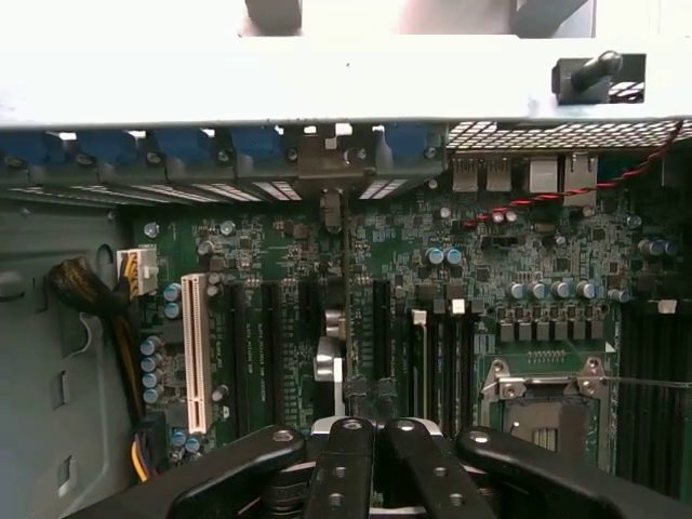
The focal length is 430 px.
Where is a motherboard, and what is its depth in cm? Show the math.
Position in the image: (294, 314)
Edge pixels: (141, 316), (627, 334)
Span in the image = √((627 - 141)² + (334 - 316)²) = 486 px
True span ≈ 27.7 cm
Depth = focal length × true span / span in the image = 430 × 27.7 / 486 = 24.5 cm
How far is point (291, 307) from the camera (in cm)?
23.9
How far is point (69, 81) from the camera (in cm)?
8.3
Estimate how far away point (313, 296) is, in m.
0.235
